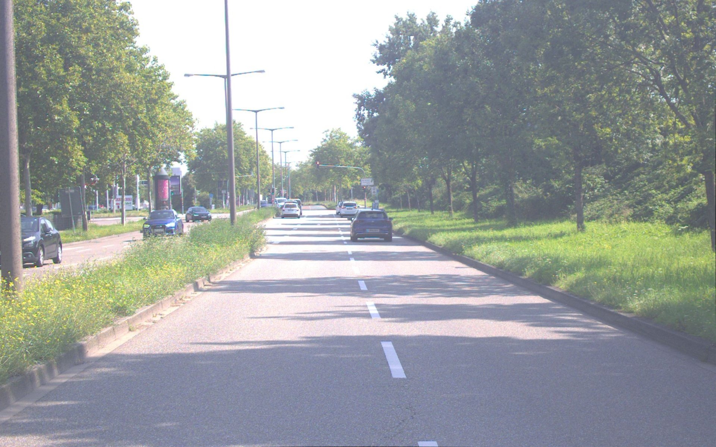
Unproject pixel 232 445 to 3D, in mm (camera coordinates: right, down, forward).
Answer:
(-793, 1445, 8206)

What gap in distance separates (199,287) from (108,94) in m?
45.5

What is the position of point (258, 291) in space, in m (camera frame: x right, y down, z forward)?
(-1.72, 1.28, 22.62)

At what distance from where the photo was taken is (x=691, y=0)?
23.3m

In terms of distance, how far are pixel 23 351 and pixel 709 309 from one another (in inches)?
324

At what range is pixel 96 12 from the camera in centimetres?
6199

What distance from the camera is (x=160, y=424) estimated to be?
29.1 feet

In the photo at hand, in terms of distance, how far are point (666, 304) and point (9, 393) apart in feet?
28.7

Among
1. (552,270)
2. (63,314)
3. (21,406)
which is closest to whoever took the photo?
(21,406)

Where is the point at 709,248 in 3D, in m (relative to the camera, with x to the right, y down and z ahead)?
(7.98, 0.65, 28.79)

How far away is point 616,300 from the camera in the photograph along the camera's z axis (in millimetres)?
17506

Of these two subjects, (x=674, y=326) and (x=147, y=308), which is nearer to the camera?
(x=674, y=326)

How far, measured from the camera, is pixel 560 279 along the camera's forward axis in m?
22.3

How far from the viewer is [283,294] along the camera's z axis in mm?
21603

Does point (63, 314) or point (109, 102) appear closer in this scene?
point (63, 314)

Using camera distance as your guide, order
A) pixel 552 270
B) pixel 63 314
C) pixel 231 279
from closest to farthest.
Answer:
pixel 63 314
pixel 552 270
pixel 231 279

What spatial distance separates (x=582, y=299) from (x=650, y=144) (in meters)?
21.6

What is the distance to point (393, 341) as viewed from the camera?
1441 centimetres

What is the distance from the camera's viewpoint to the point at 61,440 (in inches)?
328

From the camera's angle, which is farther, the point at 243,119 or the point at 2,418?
the point at 243,119

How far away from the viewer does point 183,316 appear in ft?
57.2

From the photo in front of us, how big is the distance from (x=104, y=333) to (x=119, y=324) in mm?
712

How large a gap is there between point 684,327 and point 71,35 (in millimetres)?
52925
